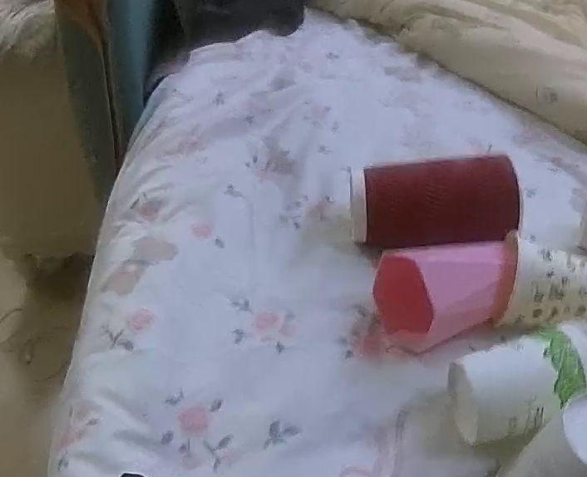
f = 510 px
- The surface at (315, 341) — depth? Round it.
- 33 cm
- I want to know how far the surface at (210, 307) is from the camera. Round it.
- 35 cm
- At what distance from the camera does the surface at (357, 44) appear? Round it.
- 78 cm
- Can you tell how far the surface at (383, 286) is from the camera? Round it.
- 34 cm
- What's the distance to the surface at (376, 88) from the camera position? Round it.
- 64 cm
- Note to self: check how much farther the surface at (543, 61) is from the camera than the surface at (232, 268). Round it.
- 22 cm
